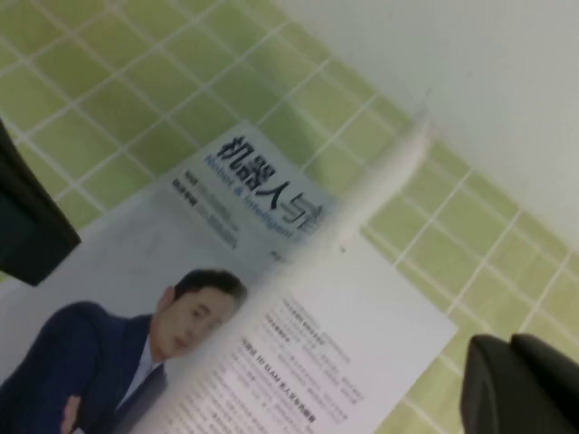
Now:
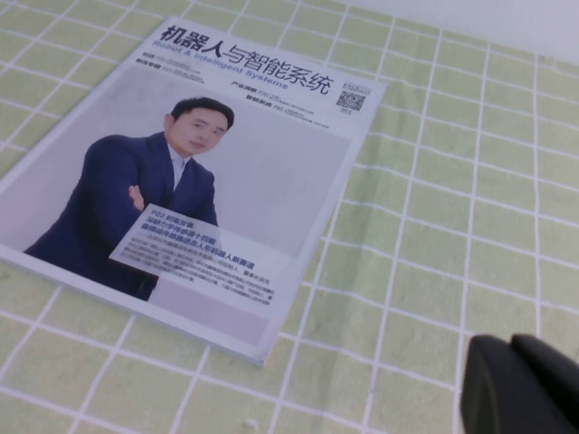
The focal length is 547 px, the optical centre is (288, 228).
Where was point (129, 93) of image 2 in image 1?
[143, 235]
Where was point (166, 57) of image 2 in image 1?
[209, 189]
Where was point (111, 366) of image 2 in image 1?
out of view
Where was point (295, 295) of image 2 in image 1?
out of view
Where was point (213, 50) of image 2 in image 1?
[270, 194]
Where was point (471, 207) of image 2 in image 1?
out of view
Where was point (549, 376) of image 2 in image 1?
on the gripper
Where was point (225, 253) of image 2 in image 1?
out of view
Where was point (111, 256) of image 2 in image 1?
out of view
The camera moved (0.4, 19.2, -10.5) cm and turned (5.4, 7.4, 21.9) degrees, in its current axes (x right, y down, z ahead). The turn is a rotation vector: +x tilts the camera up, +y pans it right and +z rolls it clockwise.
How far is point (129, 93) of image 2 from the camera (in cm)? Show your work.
Same point in image 1: (143, 235)
Lens distortion: small
With the camera's turn undone = (143, 235) rotated by (-5.4, -7.4, -21.9) degrees = (88, 358)
Parallax in y = 358 - 93 = 265 px
Pixels from centre = 358 - 228 = 130 px
Depth = (focal length * move down - pixels from centre * move ahead) / parallax = (547 * 19.2 - 130 * (-10.5)) / 265 = (10502.4 - (-1365)) / 265 = 11867.4 / 265 = 44.8 cm
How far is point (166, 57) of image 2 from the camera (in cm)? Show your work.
Same point in image 1: (209, 189)
Lens distortion: small
With the camera's turn undone = (209, 189) rotated by (-5.4, -7.4, -21.9) degrees = (137, 286)
Parallax in y = 286 - 57 = 229 px
Pixels from centre = 286 - 228 = 58 px
Depth = (focal length * move down - pixels from centre * move ahead) / parallax = (547 * 19.2 - 58 * (-10.5)) / 229 = (10502.4 - (-609)) / 229 = 11111.4 / 229 = 48.5 cm
